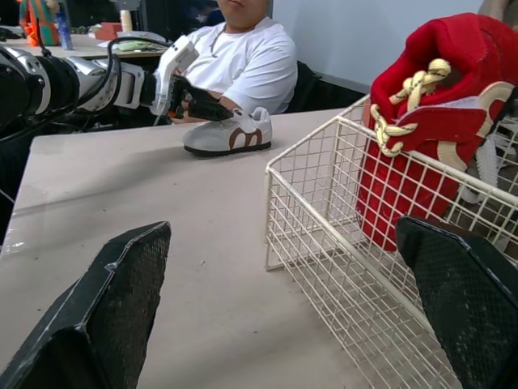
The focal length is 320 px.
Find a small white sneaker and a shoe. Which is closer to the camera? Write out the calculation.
Small white sneaker: at (244, 133), depth ≈ 52.2 cm
Shoe: at (438, 119), depth ≈ 17.4 cm
Compare the depths: 17.4 < 52.2
Answer: shoe
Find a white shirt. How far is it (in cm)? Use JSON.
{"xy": [248, 66], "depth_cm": 89.2}
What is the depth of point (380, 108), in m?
0.206
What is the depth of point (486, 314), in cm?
6.4
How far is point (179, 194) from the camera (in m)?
0.411
